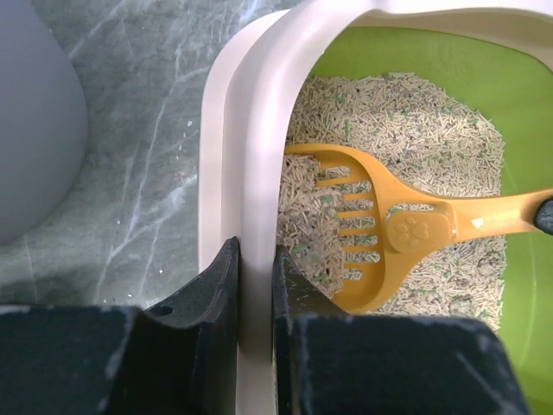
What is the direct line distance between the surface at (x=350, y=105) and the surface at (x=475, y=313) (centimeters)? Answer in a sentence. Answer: The surface at (x=475, y=313) lies at a distance from the surface at (x=350, y=105) of about 21.7 centimeters.
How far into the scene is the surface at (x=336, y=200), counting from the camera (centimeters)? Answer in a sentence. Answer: From where the picture was taken, the surface at (x=336, y=200) is about 21.7 centimeters away.
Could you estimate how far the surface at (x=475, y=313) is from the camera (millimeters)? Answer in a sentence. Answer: The z-distance from the camera to the surface at (x=475, y=313) is 303 millimeters.
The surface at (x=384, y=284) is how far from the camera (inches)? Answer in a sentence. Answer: From where the picture was taken, the surface at (x=384, y=284) is about 7.4 inches away.
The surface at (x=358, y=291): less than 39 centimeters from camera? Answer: Yes
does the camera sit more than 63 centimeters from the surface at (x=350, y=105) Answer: No
